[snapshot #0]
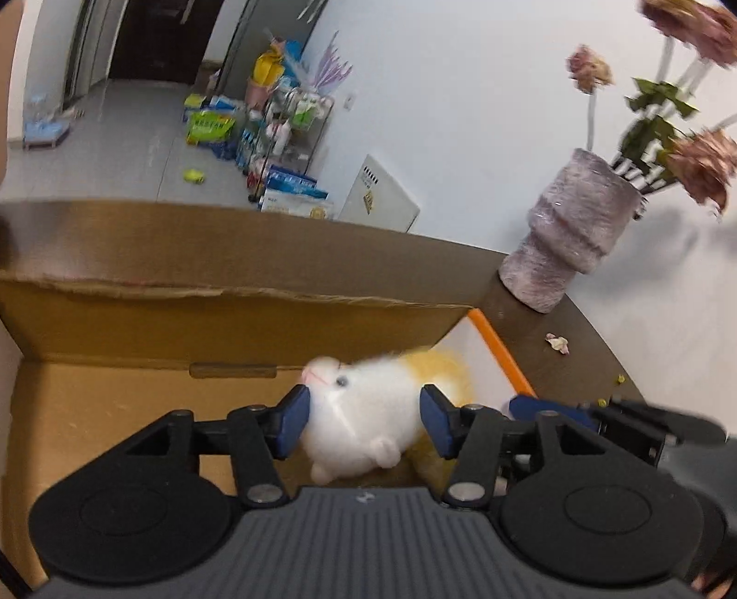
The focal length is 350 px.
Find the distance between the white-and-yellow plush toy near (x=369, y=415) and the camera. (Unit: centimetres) 15 centimeters
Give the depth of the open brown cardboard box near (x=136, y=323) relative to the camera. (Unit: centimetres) 16 centimeters
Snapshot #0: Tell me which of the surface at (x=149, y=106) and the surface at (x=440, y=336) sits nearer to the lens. the surface at (x=440, y=336)
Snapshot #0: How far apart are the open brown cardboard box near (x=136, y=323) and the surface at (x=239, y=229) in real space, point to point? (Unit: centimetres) 19 centimeters
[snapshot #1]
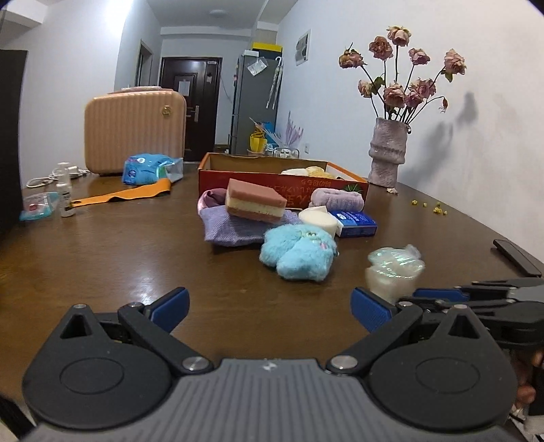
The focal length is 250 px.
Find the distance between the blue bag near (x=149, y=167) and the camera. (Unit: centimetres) 53 centimeters
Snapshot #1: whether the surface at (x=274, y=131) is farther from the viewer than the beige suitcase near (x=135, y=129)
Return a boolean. true
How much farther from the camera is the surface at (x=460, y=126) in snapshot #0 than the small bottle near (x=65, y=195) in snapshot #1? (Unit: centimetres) 58 centimeters
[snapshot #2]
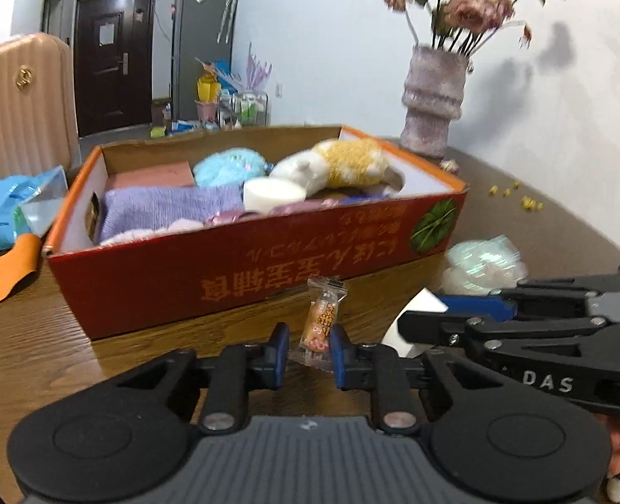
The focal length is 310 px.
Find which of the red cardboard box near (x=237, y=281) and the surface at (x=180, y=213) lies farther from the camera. the surface at (x=180, y=213)
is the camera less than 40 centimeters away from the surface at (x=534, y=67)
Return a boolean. false
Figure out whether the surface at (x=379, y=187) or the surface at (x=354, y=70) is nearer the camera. the surface at (x=379, y=187)
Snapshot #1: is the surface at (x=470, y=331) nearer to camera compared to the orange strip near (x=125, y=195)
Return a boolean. true
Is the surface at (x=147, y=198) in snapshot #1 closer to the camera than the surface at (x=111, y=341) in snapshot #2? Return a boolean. false
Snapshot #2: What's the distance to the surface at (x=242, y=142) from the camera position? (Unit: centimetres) 36 centimeters
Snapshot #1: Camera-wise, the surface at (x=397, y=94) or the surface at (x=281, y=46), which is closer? the surface at (x=397, y=94)
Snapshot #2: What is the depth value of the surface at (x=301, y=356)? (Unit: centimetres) 14 centimeters
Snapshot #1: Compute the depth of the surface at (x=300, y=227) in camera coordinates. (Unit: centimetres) 31 centimeters
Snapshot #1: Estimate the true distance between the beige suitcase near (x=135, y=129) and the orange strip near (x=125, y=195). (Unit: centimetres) 24 centimeters
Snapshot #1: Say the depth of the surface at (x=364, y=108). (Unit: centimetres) 127 centimeters
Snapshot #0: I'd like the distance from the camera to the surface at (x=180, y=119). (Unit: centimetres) 236 centimeters
